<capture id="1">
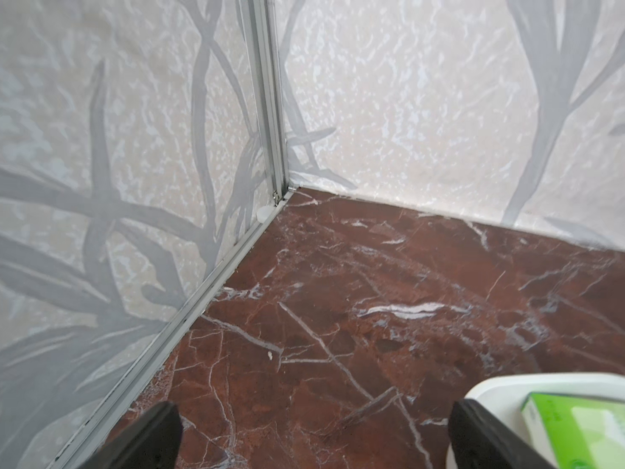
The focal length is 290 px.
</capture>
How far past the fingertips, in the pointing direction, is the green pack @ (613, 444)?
4.4 cm.
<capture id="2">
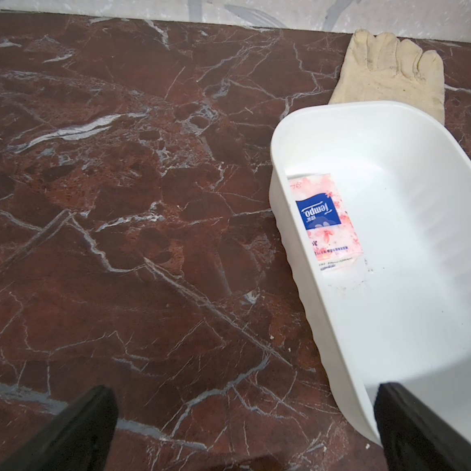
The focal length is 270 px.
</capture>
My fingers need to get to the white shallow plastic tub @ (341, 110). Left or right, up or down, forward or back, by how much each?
To get to the white shallow plastic tub @ (341, 110): 8.3 cm right, 7.6 cm up and 19.4 cm forward.
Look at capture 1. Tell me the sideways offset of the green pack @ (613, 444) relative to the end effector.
Looks like 18.5 cm right.
